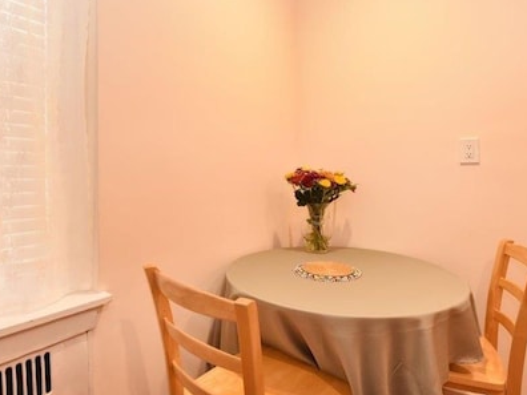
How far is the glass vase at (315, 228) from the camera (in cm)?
178.3
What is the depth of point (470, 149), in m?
1.67
